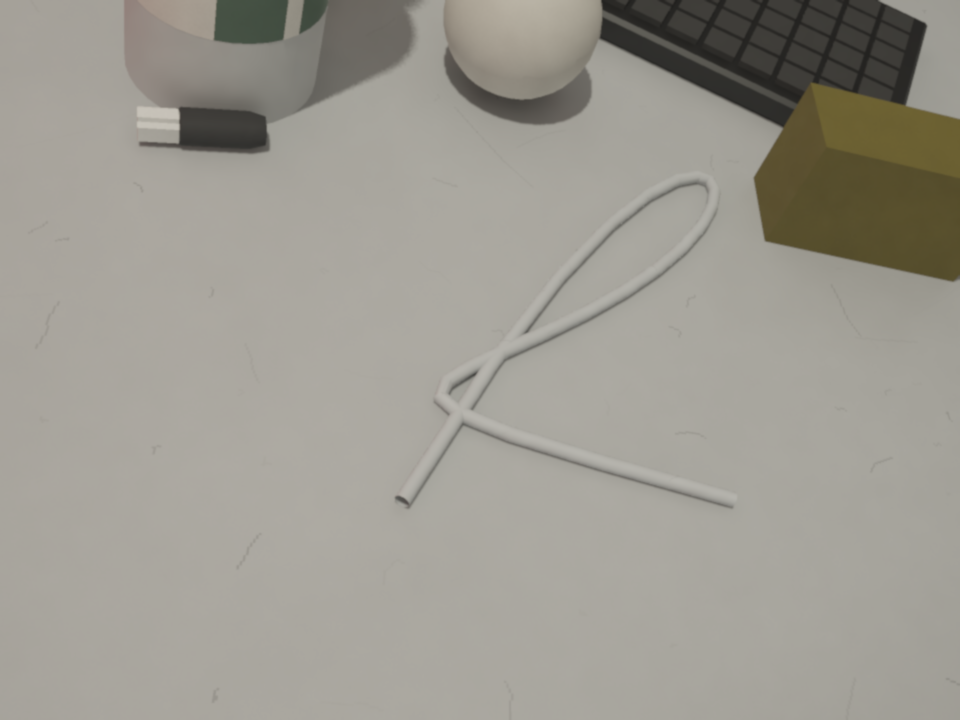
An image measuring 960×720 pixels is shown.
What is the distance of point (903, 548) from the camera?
0.38m

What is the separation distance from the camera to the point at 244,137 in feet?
1.34

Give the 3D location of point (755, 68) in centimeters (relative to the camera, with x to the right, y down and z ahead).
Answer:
(12.9, -13.7, 51.1)

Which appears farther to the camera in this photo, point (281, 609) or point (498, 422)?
point (498, 422)

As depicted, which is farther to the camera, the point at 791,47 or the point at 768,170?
the point at 791,47

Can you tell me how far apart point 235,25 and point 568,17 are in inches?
5.16

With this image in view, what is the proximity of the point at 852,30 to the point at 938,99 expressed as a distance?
0.197ft

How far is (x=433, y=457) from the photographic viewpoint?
0.35 meters

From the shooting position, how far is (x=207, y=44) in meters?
0.39

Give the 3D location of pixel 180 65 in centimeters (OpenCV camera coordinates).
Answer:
(-11.0, -10.9, 40.1)

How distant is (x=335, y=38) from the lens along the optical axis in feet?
1.55

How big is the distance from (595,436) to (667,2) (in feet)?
0.83

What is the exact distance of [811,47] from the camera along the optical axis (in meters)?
0.53

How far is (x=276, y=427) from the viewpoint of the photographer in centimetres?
34.7

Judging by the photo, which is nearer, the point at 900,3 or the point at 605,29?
the point at 605,29

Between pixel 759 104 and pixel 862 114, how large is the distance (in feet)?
0.25

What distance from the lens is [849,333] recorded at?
441 mm
